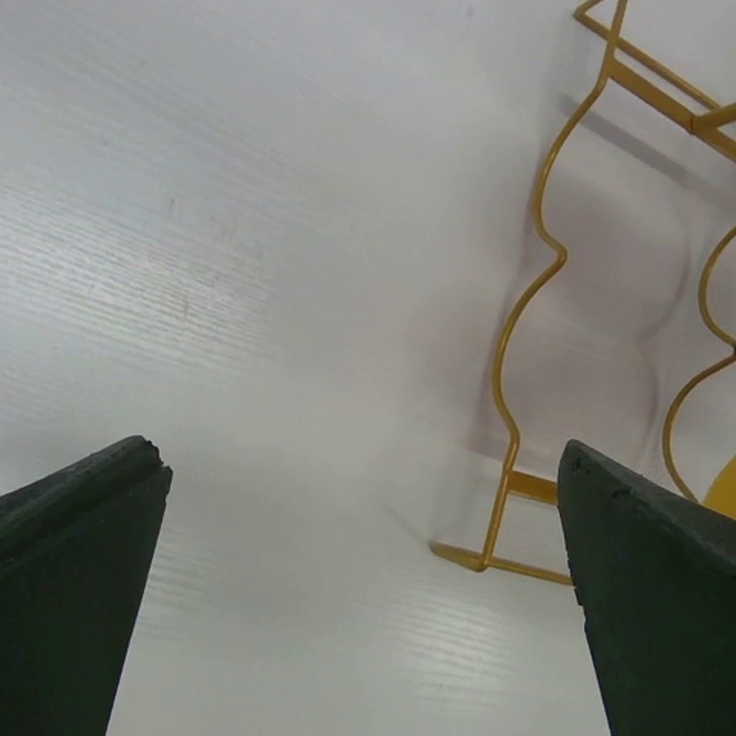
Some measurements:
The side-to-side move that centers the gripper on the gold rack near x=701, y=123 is 21.3 cm to the right.
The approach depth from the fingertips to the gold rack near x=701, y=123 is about 32.2 cm.
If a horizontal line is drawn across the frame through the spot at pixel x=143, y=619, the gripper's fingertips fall above it.
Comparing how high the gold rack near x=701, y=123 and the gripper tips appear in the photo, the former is higher.
